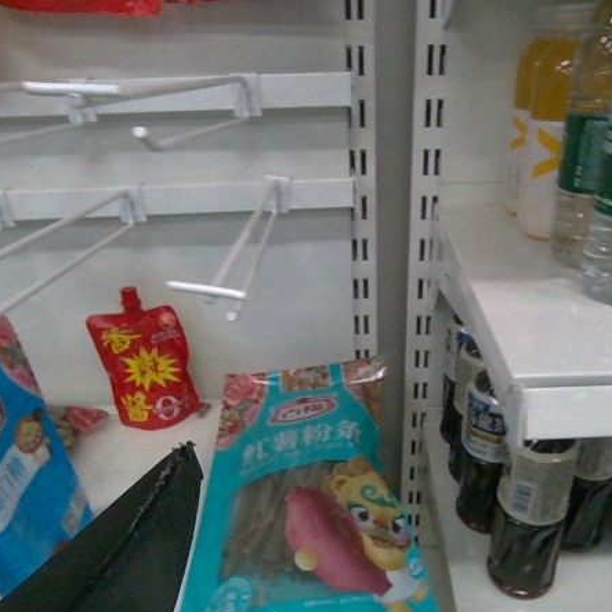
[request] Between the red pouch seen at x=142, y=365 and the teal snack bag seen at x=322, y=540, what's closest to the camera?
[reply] teal snack bag
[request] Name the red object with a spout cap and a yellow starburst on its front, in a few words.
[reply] a spouted sauce pouch
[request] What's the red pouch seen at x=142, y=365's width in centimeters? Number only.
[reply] 9.5
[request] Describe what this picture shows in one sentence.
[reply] White store shelving with empty hanging hooks and packaged foods on the left, and bottled drinks on two shelves on the right.
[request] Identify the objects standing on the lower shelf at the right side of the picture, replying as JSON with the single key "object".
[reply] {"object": "bottles of dark liquid"}
